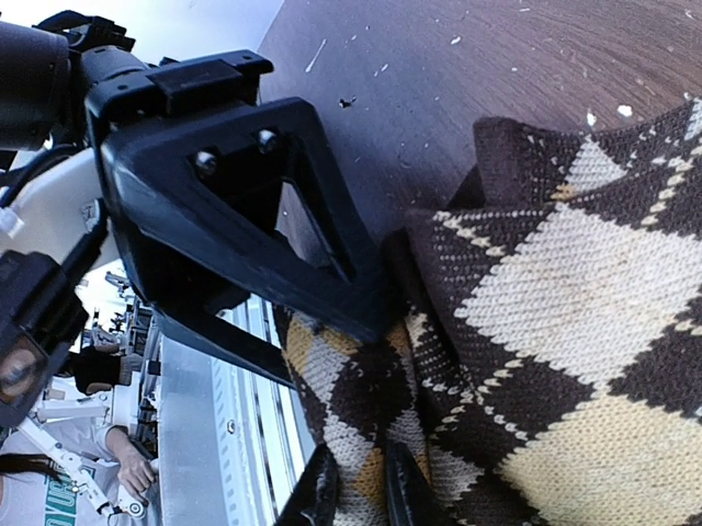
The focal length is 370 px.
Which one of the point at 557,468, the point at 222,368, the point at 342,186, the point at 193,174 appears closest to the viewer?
the point at 557,468

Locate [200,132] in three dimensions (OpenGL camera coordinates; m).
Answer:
(-0.040, 0.033, -0.086)

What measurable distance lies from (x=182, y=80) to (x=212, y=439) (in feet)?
0.906

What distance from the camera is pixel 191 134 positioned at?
8.4cm

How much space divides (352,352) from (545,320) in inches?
1.79

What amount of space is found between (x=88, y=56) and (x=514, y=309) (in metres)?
0.211

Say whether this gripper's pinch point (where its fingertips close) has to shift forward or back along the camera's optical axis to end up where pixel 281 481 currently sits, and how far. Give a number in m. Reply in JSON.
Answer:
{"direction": "forward", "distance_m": 0.074}

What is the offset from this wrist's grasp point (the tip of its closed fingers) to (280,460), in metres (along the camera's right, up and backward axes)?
(-0.041, -0.049, -0.079)

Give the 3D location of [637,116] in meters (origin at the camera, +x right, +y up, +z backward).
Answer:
(0.068, 0.035, -0.067)

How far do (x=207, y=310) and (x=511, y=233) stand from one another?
4.32 inches

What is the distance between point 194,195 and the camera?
81 mm

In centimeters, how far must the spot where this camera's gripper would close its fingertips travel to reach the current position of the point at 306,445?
7.6

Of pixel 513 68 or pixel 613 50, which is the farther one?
pixel 513 68

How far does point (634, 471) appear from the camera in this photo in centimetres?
4.5

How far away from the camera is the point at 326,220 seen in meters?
0.103

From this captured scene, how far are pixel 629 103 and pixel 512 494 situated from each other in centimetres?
9.7

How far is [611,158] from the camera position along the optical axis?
0.068 m

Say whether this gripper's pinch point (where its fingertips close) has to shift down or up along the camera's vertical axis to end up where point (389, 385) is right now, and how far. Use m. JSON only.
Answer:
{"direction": "up", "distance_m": 0.024}

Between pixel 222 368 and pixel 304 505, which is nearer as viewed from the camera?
pixel 304 505

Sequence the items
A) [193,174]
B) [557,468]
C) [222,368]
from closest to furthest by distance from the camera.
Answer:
[557,468]
[193,174]
[222,368]

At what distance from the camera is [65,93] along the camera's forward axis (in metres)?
0.112

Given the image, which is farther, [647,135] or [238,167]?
[238,167]

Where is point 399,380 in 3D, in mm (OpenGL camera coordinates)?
(11, -30, -88)

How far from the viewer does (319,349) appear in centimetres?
9.2

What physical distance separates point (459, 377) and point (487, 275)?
0.093 ft

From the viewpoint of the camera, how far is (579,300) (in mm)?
63

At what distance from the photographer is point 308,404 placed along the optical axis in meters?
0.089
